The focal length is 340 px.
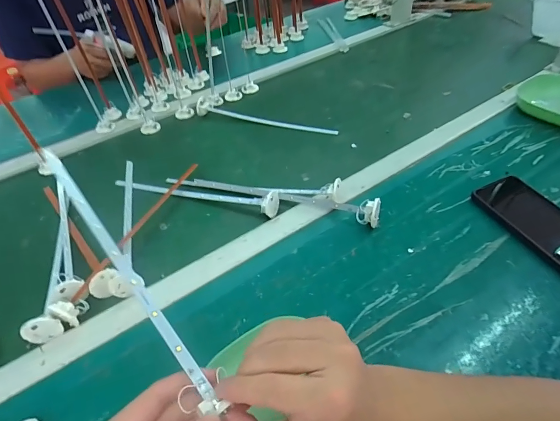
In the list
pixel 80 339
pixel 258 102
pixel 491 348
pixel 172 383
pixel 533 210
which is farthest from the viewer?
pixel 258 102

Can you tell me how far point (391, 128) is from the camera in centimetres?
63.9

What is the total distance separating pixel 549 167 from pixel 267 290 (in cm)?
46.0

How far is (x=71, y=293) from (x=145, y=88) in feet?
1.820

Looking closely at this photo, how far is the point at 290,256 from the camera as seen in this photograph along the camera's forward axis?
0.439 metres

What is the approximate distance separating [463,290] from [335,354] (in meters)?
0.243

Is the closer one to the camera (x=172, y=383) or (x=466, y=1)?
(x=172, y=383)

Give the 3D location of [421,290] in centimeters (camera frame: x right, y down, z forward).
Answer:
(16.1, 9.1, 39.4)

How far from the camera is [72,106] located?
0.789m

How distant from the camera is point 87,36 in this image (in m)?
0.853

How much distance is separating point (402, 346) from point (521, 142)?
0.428m

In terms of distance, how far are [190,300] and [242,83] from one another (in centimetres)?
55.2

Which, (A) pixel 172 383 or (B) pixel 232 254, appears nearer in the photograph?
(A) pixel 172 383

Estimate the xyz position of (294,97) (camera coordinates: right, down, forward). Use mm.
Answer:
(32, -249, 756)

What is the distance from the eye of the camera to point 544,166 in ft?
1.703

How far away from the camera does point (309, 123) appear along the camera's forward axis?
2.221ft

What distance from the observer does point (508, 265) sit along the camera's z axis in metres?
0.407

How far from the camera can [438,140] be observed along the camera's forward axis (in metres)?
0.577

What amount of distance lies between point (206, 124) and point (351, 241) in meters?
0.416

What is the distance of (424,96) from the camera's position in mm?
720

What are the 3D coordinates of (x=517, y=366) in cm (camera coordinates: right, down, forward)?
(22.9, 15.0, 33.6)

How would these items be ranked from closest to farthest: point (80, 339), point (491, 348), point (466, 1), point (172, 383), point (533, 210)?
point (172, 383) < point (491, 348) < point (80, 339) < point (533, 210) < point (466, 1)
